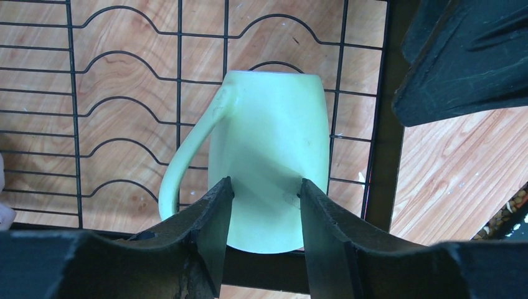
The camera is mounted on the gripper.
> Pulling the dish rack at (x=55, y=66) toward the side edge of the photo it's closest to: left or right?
Left
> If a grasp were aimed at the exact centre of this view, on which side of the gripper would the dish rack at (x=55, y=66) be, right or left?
Left
